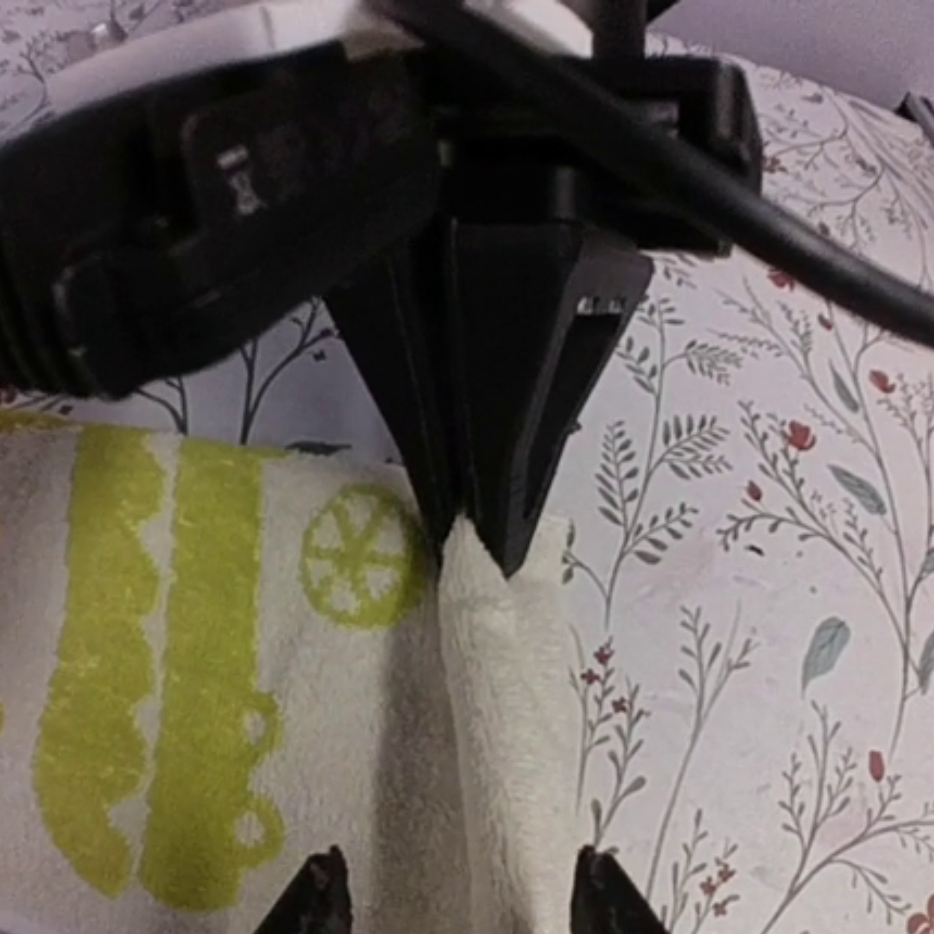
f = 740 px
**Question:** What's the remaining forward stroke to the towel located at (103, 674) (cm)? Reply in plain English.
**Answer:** 5.4 centimetres.

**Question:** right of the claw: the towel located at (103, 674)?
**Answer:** No

